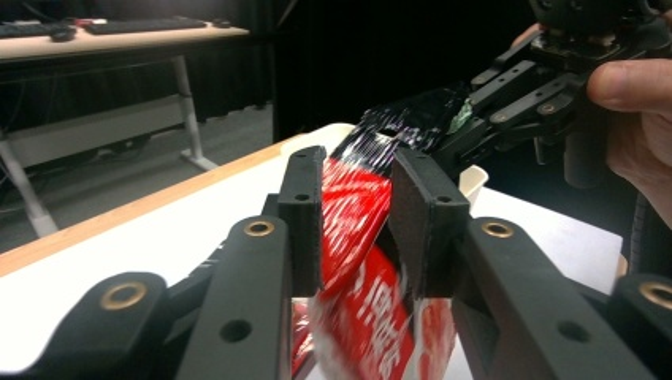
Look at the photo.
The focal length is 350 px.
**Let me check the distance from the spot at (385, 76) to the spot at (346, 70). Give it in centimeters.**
Somewhere around 21 cm.

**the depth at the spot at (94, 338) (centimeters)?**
About 5 cm from the camera.

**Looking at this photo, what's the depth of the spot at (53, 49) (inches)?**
Estimated at 39 in.

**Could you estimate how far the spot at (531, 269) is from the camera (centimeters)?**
It's roughly 6 cm from the lens.

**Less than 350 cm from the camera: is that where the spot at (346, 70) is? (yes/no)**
Yes

